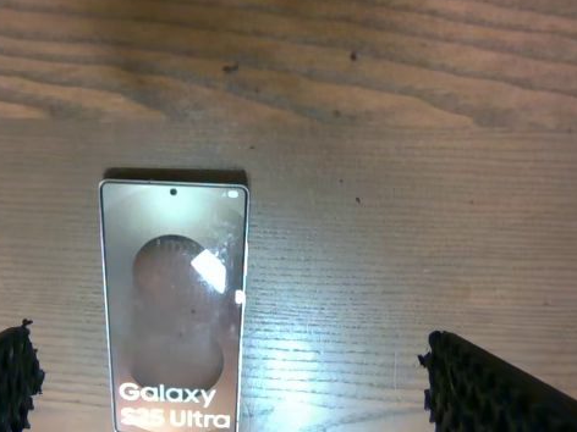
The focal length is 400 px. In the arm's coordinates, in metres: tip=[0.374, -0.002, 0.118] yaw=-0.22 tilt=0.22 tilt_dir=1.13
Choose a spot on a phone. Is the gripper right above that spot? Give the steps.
Phone: at (174, 222)
Spot straight below the gripper: (229, 224)
Gap right in the picture ≈ -0.029 m
Gap up in the picture ≈ 0.001 m
Picture right, in the arm's axes = (cos(yaw), sin(yaw)) = (cos(-0.22), sin(-0.22)) = (0.976, -0.218)
Picture up, in the arm's axes = (-sin(yaw), cos(yaw)) = (0.218, 0.976)
Move = gap right × picture right + gap up × picture up = -0.029 × (0.976, -0.218) + 0.001 × (0.218, 0.976) = (-0.028, 0.007) m
New position = tip + move = (0.374, -0.002) + (-0.028, 0.007) = (0.346, 0.005) m
Length of the move = √((-0.028)² + 0.007²) = 0.029 m
Lined up (within 0.02 m)? 0.029 ≥ 0.02, so no
